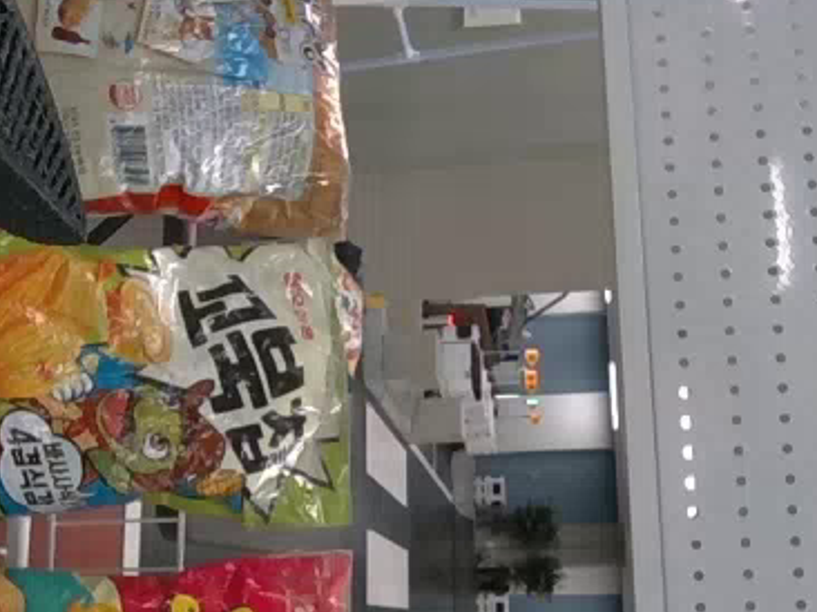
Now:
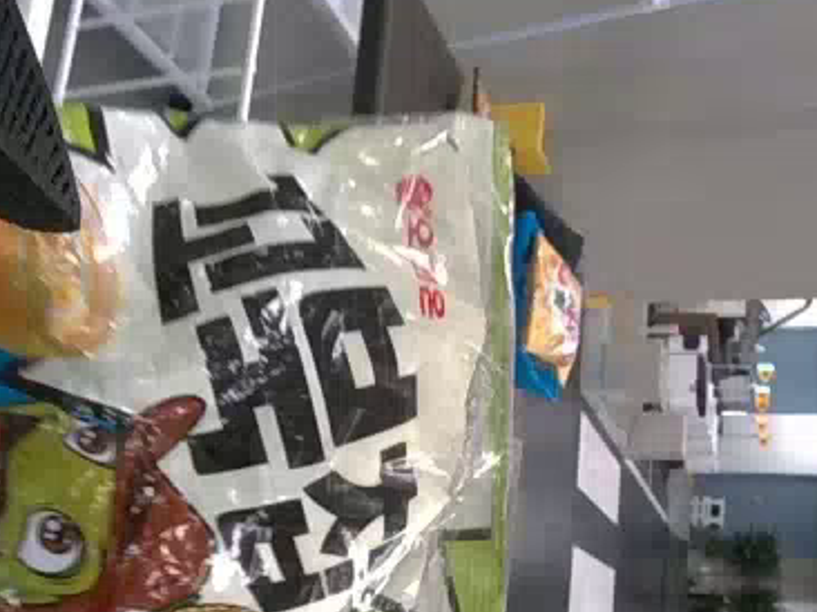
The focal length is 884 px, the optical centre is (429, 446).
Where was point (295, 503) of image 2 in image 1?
[257, 425]
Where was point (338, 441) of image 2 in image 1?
[273, 396]
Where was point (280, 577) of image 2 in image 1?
[252, 457]
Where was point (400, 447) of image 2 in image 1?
[298, 399]
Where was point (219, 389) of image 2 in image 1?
[221, 376]
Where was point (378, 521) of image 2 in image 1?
[291, 432]
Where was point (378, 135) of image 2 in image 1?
[271, 250]
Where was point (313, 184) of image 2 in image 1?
[247, 278]
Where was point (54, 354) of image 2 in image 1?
[150, 363]
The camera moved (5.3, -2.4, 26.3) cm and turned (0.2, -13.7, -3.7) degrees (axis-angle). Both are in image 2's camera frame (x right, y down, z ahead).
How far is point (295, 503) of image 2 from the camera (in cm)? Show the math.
Same point in image 1: (257, 425)
Lens distortion: small
With the camera's turn undone = (257, 425) rotated by (-0.2, 13.7, 3.7) degrees = (472, 424)
Parallax in x = 472 - 295 = 177 px
Pixels from centre = 472 - 429 = 43 px
Depth = (focal length * move right - pixels from centre * move ahead) / parallax = (884 * 5.3 - 43 * 26.3) / 177 = (4685.2 - 1130.9) / 177 = 3554.3 / 177 = 20.1 cm
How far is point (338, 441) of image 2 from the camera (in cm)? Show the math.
Same point in image 1: (273, 396)
Lens distortion: small
With the camera's turn undone = (273, 396) rotated by (-0.2, 13.7, 3.7) degrees = (489, 397)
Parallax in x = 489 - 338 = 151 px
Pixels from centre = 489 - 429 = 60 px
Depth = (focal length * move right - pixels from centre * move ahead) / parallax = (884 * 5.3 - 60 * 26.3) / 151 = (4685.2 - 1578) / 151 = 3107.2 / 151 = 20.6 cm
